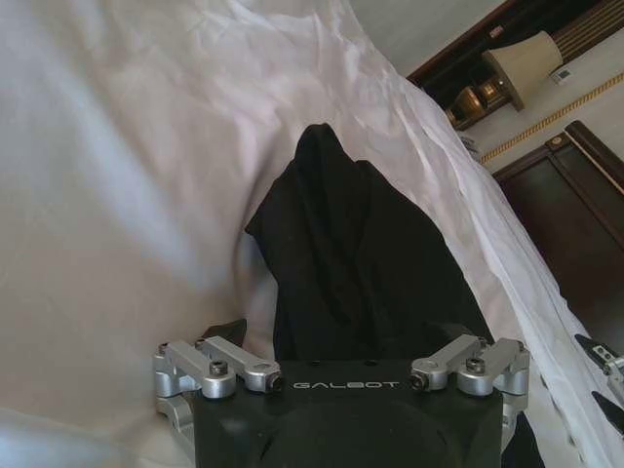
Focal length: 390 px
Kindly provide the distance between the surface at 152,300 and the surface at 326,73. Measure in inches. 16.6 in
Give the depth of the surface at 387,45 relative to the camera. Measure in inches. 132.1 in
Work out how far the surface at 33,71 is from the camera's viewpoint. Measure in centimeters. 14.2 cm
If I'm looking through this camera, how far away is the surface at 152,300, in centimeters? 14.7 cm
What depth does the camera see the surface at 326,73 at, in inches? 19.3 in
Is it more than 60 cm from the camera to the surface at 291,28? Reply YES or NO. NO
